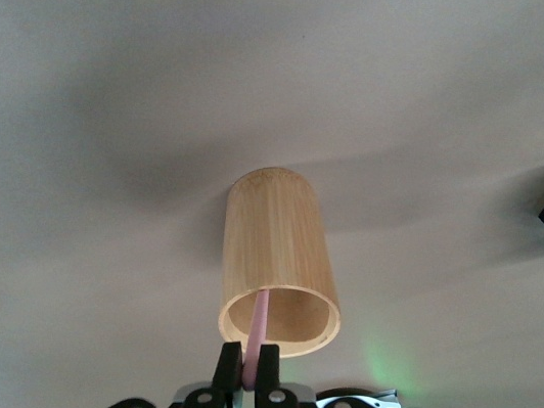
Looking at this photo, what's the depth of the surface at <43, 163>?
Answer: About 316 millimetres from the camera.
How far back from the lens is the point located at <257, 331>?
Answer: Close to 177 millimetres.
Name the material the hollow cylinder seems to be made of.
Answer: light wood or bamboo
Looking at this photo, what's the depth of the surface at <90, 192>?
Answer: Depth: 336 millimetres.
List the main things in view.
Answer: cylindrical container, pink stick-like object, black gripper fingers, pale surface
Which is the more faraway one, the surface at <97, 270> or the tan cylinder located at <277, 263>?
Answer: The surface at <97, 270> is further away.
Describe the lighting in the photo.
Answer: dim and soft, with blurry shadows
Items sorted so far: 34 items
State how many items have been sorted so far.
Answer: So far, 34 items have been sorted.
